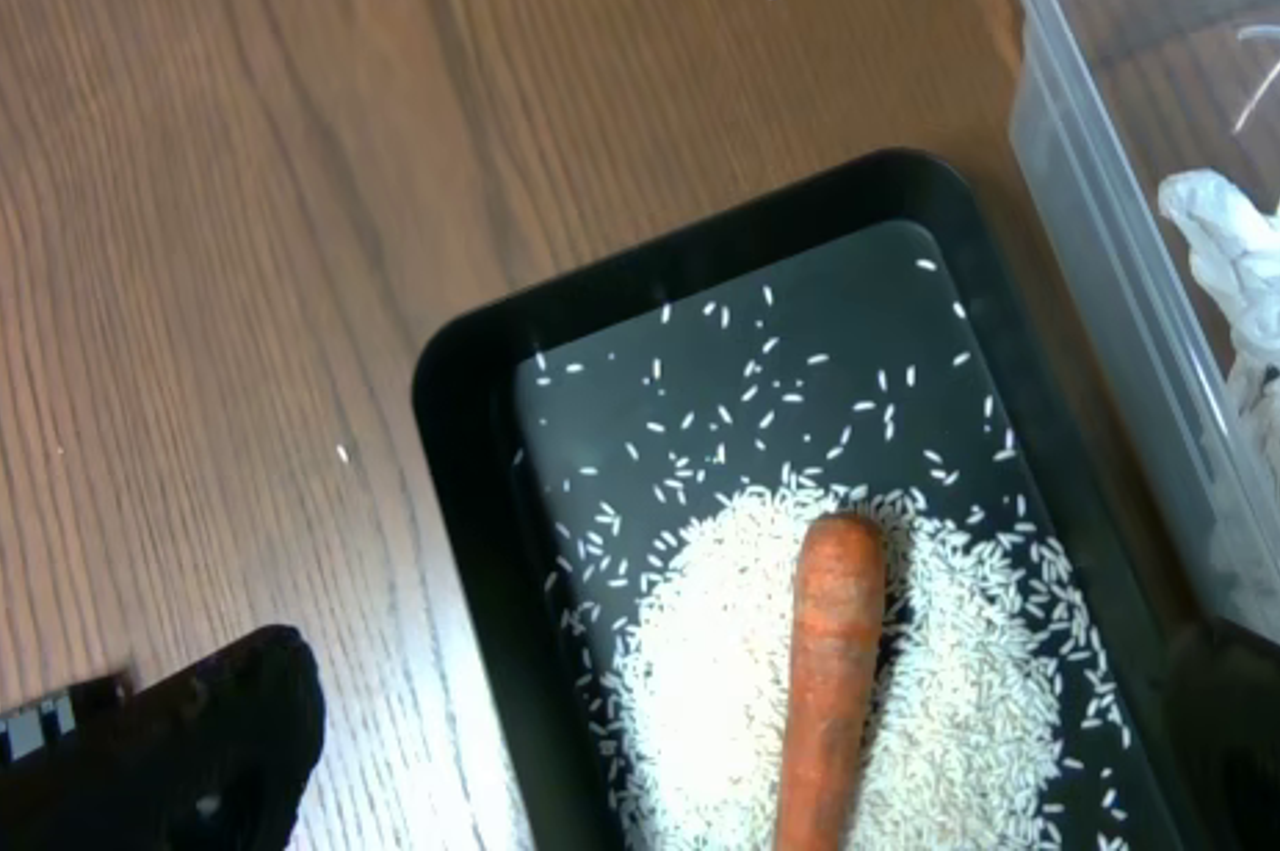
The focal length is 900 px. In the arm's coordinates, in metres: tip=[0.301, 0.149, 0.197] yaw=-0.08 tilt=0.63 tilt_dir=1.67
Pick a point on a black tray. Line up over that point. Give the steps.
Black tray: pixel (827, 241)
Where the gripper would land: (803, 565)
Offset right in the picture: about 0.007 m
Offset up in the picture: about 0.107 m
Picture right, in the arm's axes = (cos(yaw), sin(yaw)) = (cos(-0.08), sin(-0.08)) = (0.997, -0.080)
Picture up, in the arm's axes = (-sin(yaw), cos(yaw)) = (0.080, 0.997)
Move = offset right * picture right + offset up * picture up = 0.007 * (0.997, -0.080) + 0.107 * (0.080, 0.997) = (0.016, 0.106) m
Goal = tip + move = (0.301, 0.149) + (0.016, 0.106) = (0.317, 0.255) m
Distance to move = sqrt(0.016^2 + 0.106^2) = 0.107 m
Lined up before the move (within 0.02 m)? 0.107 >= 0.02, so no
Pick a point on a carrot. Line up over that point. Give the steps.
Carrot: pixel (841, 578)
Where the gripper would land: (803, 565)
Offset right in the picture: about 0.011 m
Offset up in the picture: about -0.004 m
Picture right, in the arm's axes = (cos(yaw), sin(yaw)) = (cos(-0.08), sin(-0.08)) = (0.997, -0.080)
Picture up, in the arm's axes = (-sin(yaw), cos(yaw)) = (0.080, 0.997)
Move = offset right * picture right + offset up * picture up = 0.011 * (0.997, -0.080) + (-0.004) * (0.080, 0.997) = (0.011, -0.005) m
Goal = tip + move = (0.301, 0.149) + (0.011, -0.005) = (0.312, 0.144) m
Distance to move = sqrt(0.011^2 + (-0.005)^2) = 0.012 m
Lined up before the move (within 0.02 m)? 0.012 < 0.02, so yes
